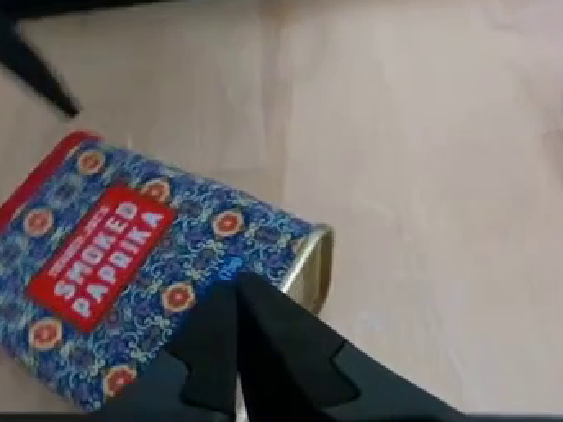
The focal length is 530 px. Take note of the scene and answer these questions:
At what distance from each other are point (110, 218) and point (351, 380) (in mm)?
72

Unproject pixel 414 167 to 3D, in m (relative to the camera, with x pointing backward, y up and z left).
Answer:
(-0.180, 0.014, -0.041)

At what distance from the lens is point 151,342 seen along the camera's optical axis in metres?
0.102

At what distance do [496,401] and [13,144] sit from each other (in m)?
0.174

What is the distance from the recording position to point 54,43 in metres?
0.220

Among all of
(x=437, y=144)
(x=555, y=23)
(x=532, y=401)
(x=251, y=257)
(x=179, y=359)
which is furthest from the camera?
(x=555, y=23)

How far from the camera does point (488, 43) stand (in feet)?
0.697

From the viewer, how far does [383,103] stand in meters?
0.196

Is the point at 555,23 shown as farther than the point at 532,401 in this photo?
Yes

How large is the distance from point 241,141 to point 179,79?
1.65 inches

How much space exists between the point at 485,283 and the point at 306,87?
91 mm

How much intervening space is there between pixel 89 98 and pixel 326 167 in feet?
0.316

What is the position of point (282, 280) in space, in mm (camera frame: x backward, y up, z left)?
(-109, -14, 0)

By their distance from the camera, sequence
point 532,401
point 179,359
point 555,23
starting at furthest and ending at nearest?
point 555,23 → point 532,401 → point 179,359

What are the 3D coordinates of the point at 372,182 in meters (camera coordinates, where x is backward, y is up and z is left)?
(-0.177, 0.009, -0.028)

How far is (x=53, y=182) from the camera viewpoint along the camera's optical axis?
12.4 centimetres

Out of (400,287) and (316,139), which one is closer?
(400,287)

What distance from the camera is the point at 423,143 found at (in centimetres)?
18.6

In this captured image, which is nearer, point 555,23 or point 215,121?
point 215,121

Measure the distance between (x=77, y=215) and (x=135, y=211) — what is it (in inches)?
0.55

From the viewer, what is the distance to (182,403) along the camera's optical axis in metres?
0.059

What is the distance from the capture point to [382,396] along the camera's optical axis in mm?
65

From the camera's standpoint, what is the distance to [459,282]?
0.158 meters
